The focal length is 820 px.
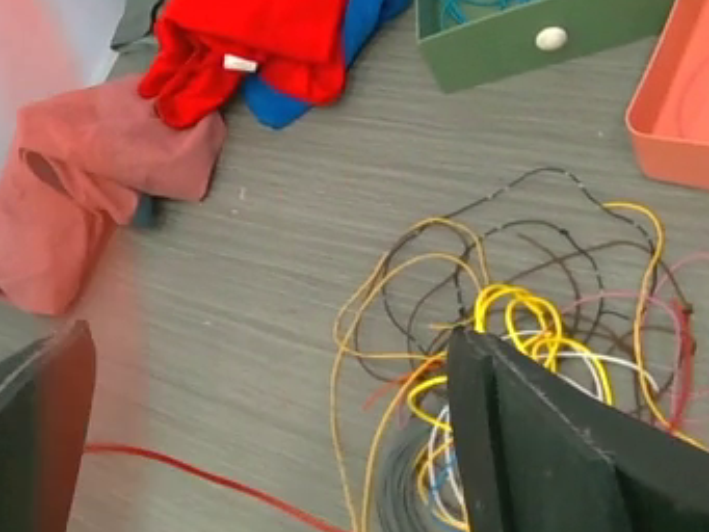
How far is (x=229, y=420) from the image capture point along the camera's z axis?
0.61 metres

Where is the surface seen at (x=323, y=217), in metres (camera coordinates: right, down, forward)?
(-0.026, -0.039, 0.655)

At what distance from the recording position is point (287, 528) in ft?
1.83

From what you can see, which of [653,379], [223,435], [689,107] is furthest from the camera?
[223,435]

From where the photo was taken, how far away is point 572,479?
9.6cm

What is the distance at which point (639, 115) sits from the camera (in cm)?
53.8

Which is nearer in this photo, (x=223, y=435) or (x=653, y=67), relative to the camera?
(x=653, y=67)

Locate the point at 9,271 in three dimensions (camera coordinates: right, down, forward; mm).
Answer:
(-314, 5, 716)

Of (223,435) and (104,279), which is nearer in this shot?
(223,435)

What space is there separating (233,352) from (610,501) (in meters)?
0.56

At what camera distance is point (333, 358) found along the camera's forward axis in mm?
599

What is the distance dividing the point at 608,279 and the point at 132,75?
48.0 centimetres

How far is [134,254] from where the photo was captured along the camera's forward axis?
0.72 m

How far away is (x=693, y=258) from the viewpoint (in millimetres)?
527

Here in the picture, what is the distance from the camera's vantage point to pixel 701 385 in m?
0.49

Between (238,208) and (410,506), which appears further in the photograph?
(238,208)

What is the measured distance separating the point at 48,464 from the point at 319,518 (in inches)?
17.90

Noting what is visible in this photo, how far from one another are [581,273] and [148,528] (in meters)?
0.36

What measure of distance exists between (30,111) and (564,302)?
1.522ft

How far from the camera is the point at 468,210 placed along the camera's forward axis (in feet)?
1.99

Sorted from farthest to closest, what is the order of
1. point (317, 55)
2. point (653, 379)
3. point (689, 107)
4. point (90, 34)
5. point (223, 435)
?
point (90, 34), point (317, 55), point (223, 435), point (689, 107), point (653, 379)

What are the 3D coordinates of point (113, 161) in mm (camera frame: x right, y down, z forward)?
(-205, -89, 675)

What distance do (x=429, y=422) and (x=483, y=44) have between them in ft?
0.91
